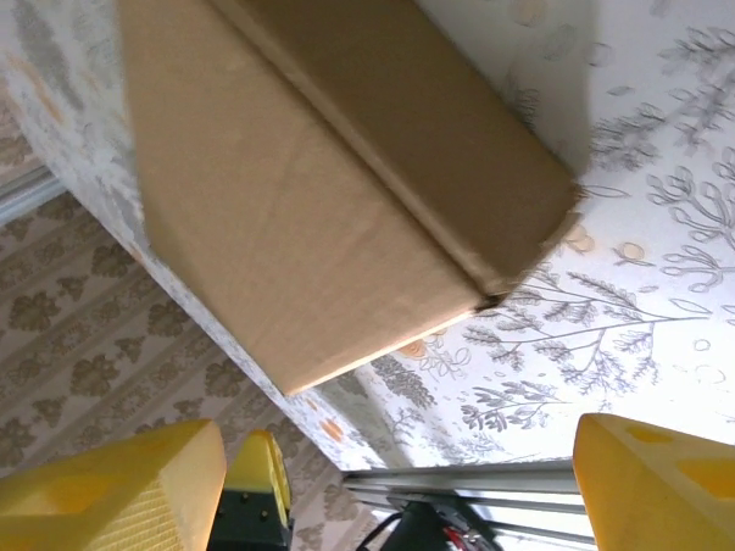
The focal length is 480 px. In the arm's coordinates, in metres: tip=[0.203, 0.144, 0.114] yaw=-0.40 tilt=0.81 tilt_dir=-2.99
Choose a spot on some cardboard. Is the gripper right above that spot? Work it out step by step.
Cardboard: at (347, 196)
Spot straight below the gripper: (615, 188)
Error right in the image ≈ -0.057 m
Error up in the image ≈ 0.003 m
Image right, in the arm's axes = (cos(yaw), sin(yaw)) = (cos(-0.40), sin(-0.40)) = (0.921, -0.389)
Image up, in the arm's axes = (-sin(yaw), cos(yaw)) = (0.389, 0.921)
Move = error right * image right + error up * image up = -0.057 * (0.921, -0.389) + 0.003 * (0.389, 0.921) = (-0.051, 0.025) m
Target = tip + move = (0.203, 0.144) + (-0.051, 0.025) = (0.152, 0.169) m
Distance to move = sqrt((-0.051)^2 + 0.025^2) = 0.057 m
Lined up (within 0.02 m)? 0.057 >= 0.02, so no
